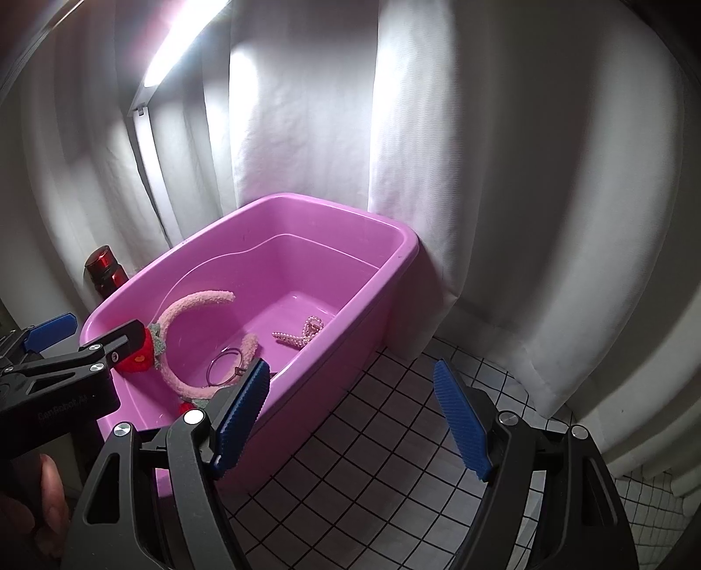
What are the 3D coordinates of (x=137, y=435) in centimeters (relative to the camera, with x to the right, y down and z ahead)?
(-7.3, 4.7, 6.2)

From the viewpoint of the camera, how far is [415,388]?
0.355m

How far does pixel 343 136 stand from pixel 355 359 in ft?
0.976

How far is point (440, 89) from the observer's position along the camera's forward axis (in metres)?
0.158

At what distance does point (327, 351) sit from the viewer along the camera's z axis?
18.3cm

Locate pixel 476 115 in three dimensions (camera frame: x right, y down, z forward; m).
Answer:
(0.102, -0.150, 0.165)

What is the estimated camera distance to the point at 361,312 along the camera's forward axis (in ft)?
0.678

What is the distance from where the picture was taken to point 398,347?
0.385m

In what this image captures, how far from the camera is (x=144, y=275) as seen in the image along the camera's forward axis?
10.17 inches

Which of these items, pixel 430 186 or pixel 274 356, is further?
pixel 274 356

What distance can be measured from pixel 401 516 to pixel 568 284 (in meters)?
0.319

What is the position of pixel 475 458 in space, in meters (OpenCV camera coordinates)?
(0.039, 0.050, 0.067)

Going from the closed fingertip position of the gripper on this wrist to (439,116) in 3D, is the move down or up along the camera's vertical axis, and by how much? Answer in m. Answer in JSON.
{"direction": "up", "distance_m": 0.186}

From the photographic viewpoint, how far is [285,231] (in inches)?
16.10

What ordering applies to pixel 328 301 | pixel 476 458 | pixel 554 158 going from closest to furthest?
pixel 476 458
pixel 554 158
pixel 328 301

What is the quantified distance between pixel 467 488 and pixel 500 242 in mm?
302

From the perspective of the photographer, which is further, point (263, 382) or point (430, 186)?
point (430, 186)

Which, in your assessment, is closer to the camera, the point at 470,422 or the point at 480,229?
the point at 470,422

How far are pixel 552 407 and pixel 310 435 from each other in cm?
33.3

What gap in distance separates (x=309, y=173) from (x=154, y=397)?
1.265 ft

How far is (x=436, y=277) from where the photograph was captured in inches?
11.72

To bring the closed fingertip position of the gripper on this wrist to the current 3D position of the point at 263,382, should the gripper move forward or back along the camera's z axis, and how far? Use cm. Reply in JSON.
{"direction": "back", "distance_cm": 2.6}

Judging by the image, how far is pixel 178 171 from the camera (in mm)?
406

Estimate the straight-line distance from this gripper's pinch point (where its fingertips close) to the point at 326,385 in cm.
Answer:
14.9

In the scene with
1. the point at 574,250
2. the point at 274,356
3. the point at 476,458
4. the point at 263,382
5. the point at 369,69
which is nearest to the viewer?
the point at 476,458

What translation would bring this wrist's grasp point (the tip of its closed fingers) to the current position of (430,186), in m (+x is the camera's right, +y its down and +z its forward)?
(0.074, -0.142, 0.100)

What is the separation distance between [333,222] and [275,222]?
0.345 feet
